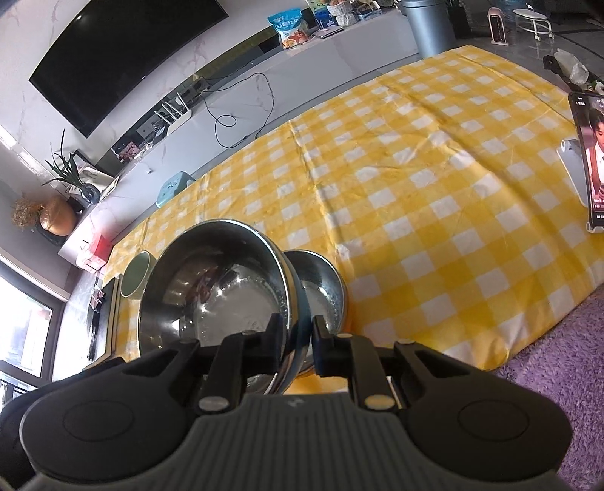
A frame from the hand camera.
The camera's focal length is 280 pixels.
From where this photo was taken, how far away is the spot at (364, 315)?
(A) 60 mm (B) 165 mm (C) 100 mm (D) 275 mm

(D) 275 mm

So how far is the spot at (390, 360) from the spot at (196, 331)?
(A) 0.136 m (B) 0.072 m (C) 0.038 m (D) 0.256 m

(A) 0.136 m

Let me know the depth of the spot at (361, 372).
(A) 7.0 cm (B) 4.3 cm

(A) 7.0 cm

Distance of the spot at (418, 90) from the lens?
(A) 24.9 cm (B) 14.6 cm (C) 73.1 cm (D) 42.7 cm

(D) 42.7 cm

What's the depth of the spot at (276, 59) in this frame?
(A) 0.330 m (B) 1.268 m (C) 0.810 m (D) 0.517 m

(B) 1.268 m

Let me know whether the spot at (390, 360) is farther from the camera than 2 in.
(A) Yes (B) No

(A) Yes

